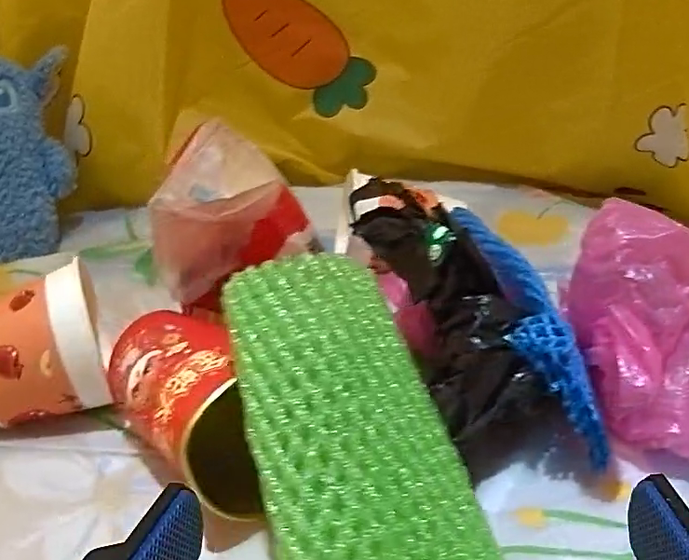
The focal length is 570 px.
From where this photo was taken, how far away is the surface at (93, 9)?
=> roughly 39.8 cm
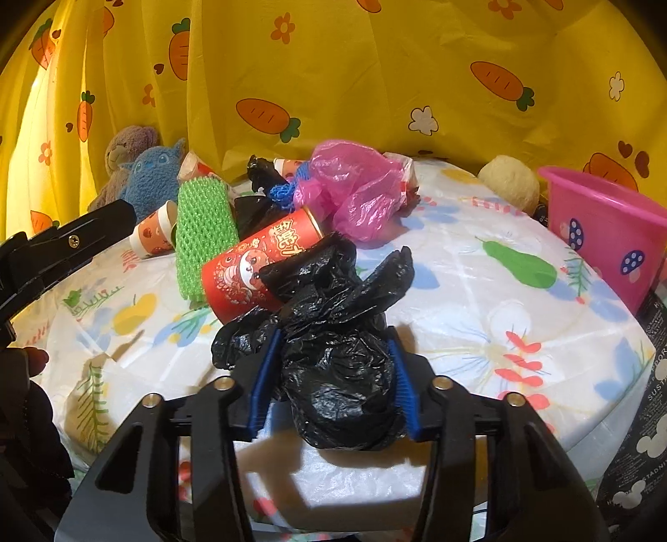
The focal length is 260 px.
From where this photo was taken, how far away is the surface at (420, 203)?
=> roughly 32.8 cm
